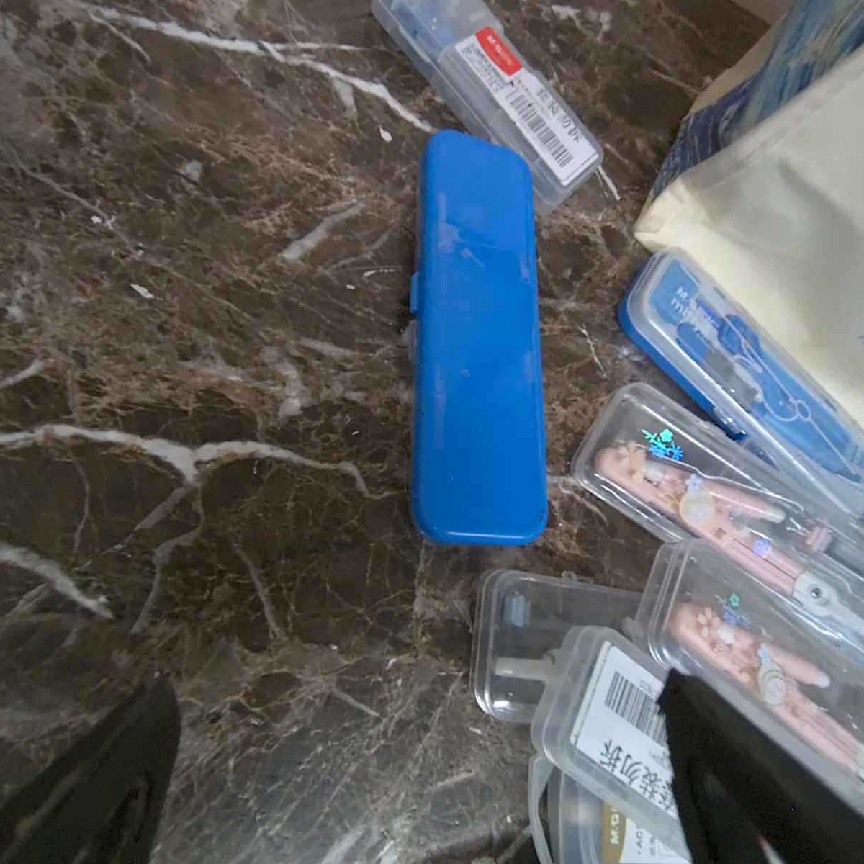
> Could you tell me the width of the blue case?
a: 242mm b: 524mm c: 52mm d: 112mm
c: 52mm
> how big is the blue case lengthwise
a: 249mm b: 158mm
b: 158mm
